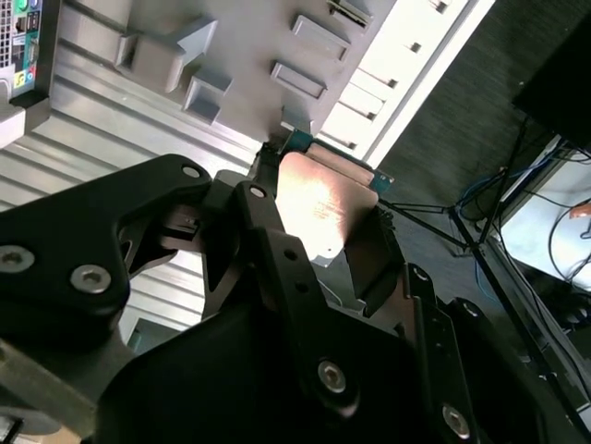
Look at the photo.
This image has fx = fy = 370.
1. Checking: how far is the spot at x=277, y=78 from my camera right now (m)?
Its depth is about 0.365m.
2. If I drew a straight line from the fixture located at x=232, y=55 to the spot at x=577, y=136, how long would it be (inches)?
Looks like 38.7in.
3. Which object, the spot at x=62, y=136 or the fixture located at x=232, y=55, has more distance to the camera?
I'd go with the spot at x=62, y=136.
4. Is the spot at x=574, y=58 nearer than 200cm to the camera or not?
yes
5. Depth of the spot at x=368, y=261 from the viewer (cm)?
Roughly 13.9cm.
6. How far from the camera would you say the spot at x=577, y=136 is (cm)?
The depth is 93.9cm.
